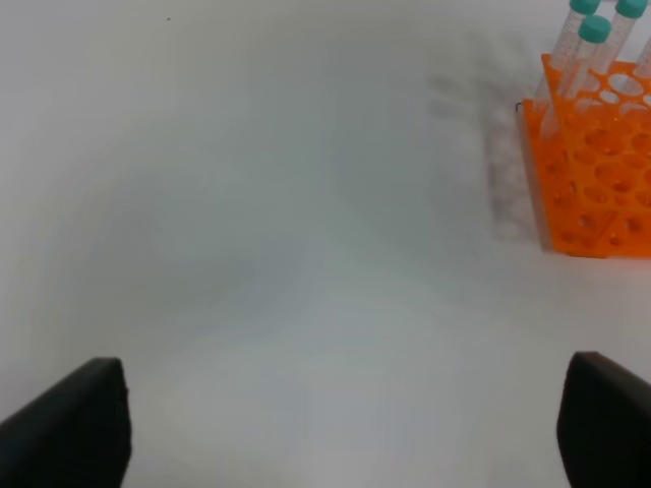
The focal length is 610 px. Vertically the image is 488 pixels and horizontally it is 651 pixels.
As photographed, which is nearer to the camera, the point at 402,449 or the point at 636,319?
the point at 402,449

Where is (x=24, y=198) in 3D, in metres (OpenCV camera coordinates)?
(-0.221, -0.035, 0.449)

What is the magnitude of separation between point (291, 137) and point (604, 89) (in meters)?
0.242

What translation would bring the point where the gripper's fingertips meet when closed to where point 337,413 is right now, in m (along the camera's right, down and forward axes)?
(0.000, 0.070, 0.249)

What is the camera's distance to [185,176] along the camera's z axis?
18.67 inches

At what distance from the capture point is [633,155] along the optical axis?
43.3cm

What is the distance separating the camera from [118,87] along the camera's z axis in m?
0.527

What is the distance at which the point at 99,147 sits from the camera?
48.4cm

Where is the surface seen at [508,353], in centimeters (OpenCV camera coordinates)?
(11.6, 7.0, 40.7)

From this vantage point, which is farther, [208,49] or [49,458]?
[208,49]

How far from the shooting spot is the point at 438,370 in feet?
1.296

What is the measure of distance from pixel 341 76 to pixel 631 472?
0.500 metres

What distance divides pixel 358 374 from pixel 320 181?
0.164 m

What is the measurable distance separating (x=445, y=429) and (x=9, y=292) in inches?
11.38

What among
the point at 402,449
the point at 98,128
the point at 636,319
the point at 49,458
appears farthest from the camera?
the point at 98,128

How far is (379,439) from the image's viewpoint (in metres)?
0.365

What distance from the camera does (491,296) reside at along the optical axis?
433 millimetres

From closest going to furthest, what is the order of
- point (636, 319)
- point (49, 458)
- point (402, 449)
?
point (49, 458)
point (402, 449)
point (636, 319)

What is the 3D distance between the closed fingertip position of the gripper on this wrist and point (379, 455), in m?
0.254

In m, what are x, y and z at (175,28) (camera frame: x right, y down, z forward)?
(-0.145, -0.204, 0.581)

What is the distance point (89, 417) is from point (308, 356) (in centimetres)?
29.3

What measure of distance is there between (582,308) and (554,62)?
7.61 inches

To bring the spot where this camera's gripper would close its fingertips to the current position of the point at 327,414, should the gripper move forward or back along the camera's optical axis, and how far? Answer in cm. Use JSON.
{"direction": "forward", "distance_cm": 24.8}

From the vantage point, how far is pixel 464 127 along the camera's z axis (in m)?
0.533

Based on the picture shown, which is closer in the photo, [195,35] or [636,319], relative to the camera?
[636,319]

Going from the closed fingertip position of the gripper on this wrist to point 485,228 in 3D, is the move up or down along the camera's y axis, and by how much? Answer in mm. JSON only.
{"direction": "up", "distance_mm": 44}

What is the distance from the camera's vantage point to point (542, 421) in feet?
1.251
